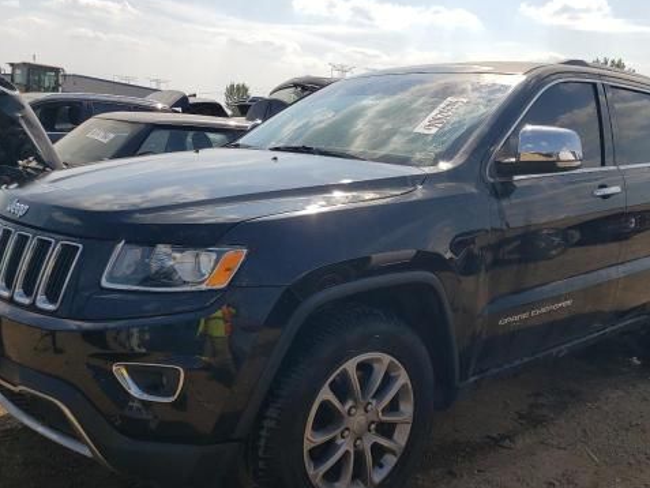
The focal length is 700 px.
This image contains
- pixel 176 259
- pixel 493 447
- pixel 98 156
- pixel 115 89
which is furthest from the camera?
pixel 115 89

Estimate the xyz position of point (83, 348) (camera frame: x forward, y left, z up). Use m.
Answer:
(2.19, 0.75, -0.33)

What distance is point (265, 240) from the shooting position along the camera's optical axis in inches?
89.8

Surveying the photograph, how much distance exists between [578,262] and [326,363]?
171cm

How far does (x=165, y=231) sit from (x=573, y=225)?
6.87 ft

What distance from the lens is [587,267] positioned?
3.57 m

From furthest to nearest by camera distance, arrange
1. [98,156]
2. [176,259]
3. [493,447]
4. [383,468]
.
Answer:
1. [98,156]
2. [493,447]
3. [383,468]
4. [176,259]

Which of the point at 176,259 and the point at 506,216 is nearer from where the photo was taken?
the point at 176,259

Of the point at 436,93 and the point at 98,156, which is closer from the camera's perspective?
the point at 436,93

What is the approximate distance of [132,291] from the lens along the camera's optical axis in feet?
7.22

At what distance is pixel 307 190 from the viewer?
2589mm

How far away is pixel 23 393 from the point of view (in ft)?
7.87

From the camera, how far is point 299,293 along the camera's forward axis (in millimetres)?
2310

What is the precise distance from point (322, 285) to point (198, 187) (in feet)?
1.99

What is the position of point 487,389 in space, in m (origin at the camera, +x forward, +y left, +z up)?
(4.24, -1.00, -0.90)

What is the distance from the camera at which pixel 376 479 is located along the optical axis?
106 inches

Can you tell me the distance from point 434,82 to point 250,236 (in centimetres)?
175

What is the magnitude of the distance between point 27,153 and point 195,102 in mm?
7192

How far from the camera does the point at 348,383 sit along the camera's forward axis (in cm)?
256

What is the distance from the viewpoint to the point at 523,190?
316 cm

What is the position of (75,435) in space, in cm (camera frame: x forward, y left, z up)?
(234, 84, -64)

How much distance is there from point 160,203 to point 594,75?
2682mm

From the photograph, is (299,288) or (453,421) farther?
(453,421)
